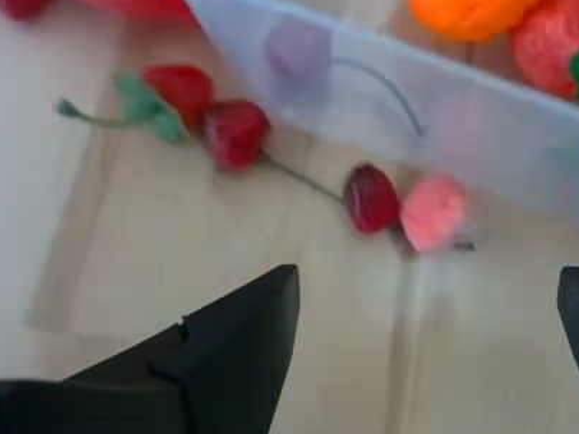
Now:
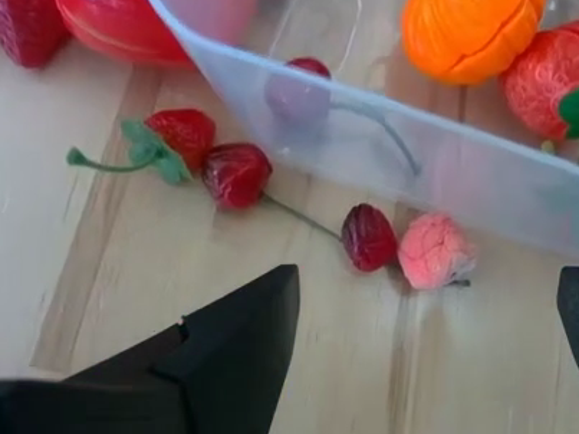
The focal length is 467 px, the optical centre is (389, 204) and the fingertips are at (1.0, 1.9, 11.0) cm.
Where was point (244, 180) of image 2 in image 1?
[243, 138]
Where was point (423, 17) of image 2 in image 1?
out of view
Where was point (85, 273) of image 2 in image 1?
[80, 232]
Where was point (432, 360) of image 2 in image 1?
[435, 325]
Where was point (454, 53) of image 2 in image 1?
[462, 5]
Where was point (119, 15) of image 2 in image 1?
out of view
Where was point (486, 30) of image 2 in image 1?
out of view
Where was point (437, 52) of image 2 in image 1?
[444, 4]
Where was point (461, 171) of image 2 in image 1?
[469, 126]
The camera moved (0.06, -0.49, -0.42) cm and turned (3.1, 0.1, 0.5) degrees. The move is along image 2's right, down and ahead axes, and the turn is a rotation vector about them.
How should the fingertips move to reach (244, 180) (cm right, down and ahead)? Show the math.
Same point in image 1: (243, 138)
Lens distortion: small
Without the rotation = (243, 138) rotated by (-3.1, -0.1, -0.5) degrees = (243, 165)
Parallax in y = 165 - 180 = -15 px
Pixels from centre = 165 - 204 = -39 px
Depth = (focal length * move down - pixels from centre * move ahead) / parallax = (467 * (-0.49) - (-39) * (-0.42)) / (-15) = (-228.83 - 16.38) / (-15) = -245.21 / (-15) = 16.3 cm
Right of the camera = (x - centre x) * depth / focal length = (244 - 389) * 16.3 / 467 = -5.1 cm
Down from the camera = (y - centre y) * depth / focal length = (180 - 204) * 16.3 / 467 = -0.8 cm
From the fingertips = (right, down, depth) - fingertips = (-5.1, -0.8, 16.3) - (1.0, 1.9, 11.0) = (-6.1, -2.7, 5.3) cm
If I closed now, would that point be between the fingertips? no
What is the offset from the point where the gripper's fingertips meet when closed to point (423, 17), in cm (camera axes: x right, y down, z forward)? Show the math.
Same point in image 1: out of view, so can't triangulate
Depth: about 16.0 cm
Right of the camera = (x - centre x) * depth / focal length = (423 - 389) * 16.0 / 467 = 1.2 cm
Down from the camera = (y - centre y) * depth / focal length = (17 - 204) * 16.0 / 467 = -6.4 cm
From the fingertips = (right, down, depth) - fingertips = (1.2, -6.4, 16.0) - (1.0, 1.9, 11.0) = (0.2, -8.3, 5.0) cm
If I closed now, would that point be between the fingertips? no
